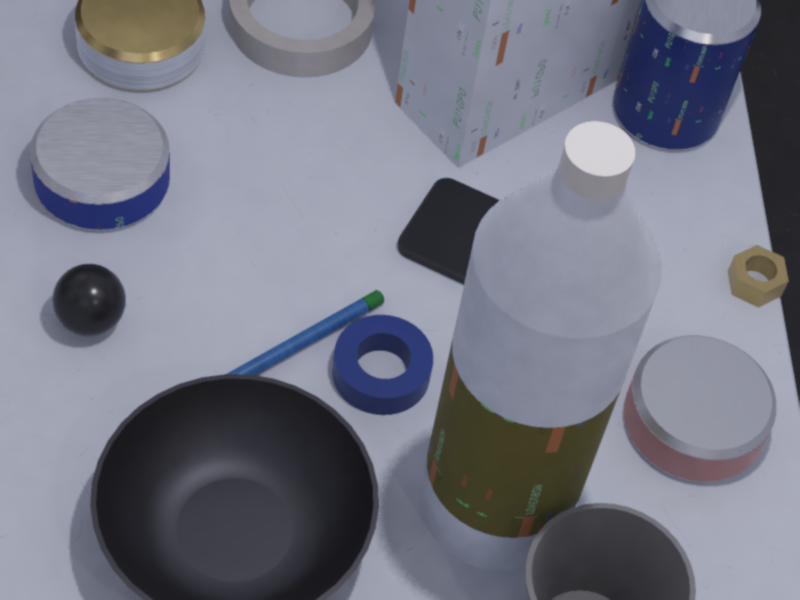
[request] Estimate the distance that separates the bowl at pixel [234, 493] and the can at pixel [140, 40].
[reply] about 323 mm
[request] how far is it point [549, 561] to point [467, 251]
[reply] about 235 mm
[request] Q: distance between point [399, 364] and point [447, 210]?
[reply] about 117 mm
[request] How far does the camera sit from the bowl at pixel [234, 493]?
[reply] about 956 mm
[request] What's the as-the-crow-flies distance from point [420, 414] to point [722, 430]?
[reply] about 175 mm
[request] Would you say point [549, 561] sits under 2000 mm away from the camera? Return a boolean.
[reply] true
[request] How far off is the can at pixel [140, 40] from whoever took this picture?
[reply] about 1105 mm
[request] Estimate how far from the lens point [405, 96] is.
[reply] about 1126 mm
